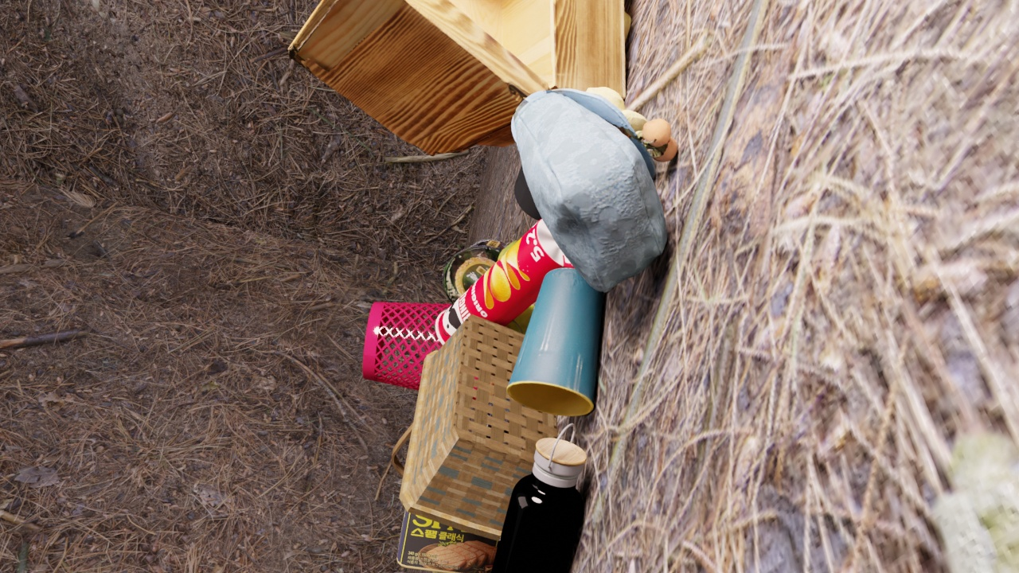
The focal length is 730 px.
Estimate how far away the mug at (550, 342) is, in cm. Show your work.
Edge pixels: (574, 269), (530, 408)
True span across the line of sight ≈ 13.4 cm
Span in the image = √((574 - 530)² + (408 - 269)²) = 146 px
Distance from the camera = focal length × true span / span in the image = 730 × 13.4 / 146 = 67.0 cm
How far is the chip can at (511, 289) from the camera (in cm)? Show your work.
Edge pixels: (549, 230), (438, 342)
True span across the line of sight ≈ 18.9 cm
Span in the image = √((549 - 438)² + (342 - 230)²) = 158 px
Distance from the camera = focal length × true span / span in the image = 730 × 18.9 / 158 = 87.3 cm
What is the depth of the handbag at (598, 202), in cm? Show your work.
Edge pixels: (536, 91), (640, 272)
True span across the line of sight ≈ 16.5 cm
Span in the image = √((640 - 536)² + (272 - 91)²) = 209 px
Distance from the camera = focal length × true span / span in the image = 730 × 16.5 / 209 = 57.6 cm
